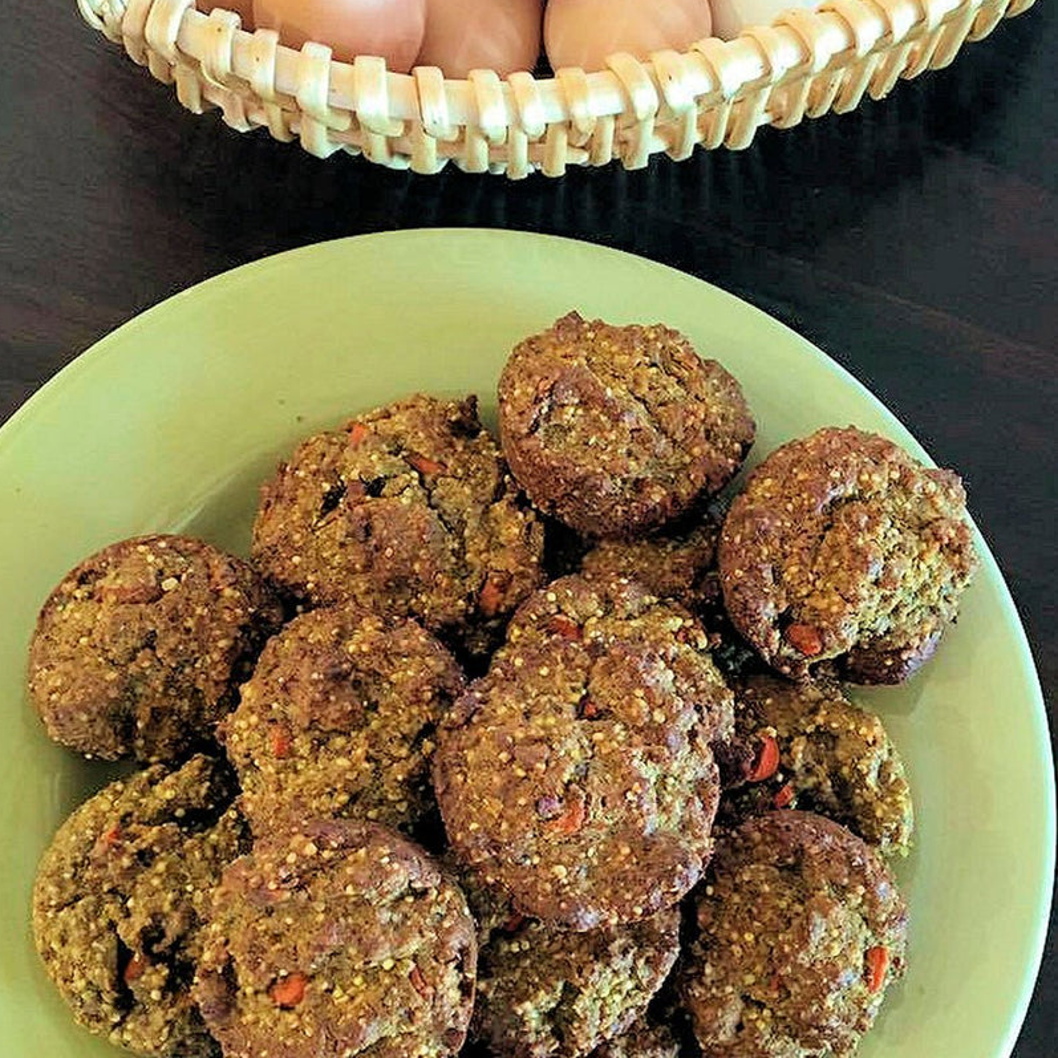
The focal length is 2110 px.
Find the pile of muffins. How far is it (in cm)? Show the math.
Location: (495, 781)
Endpoints: (114, 1038), (947, 473)
Size in pixels = sqrt((947 - 114)^2 + (1038 - 473)^2) = 1007 px
Physical size ≈ 21.0 cm
Distance = focal length * physical size / size in pixels = 2110 * 21.0 / 1007 = 44.0 cm
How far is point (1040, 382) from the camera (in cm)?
56.1
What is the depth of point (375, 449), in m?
0.472
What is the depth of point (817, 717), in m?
0.464
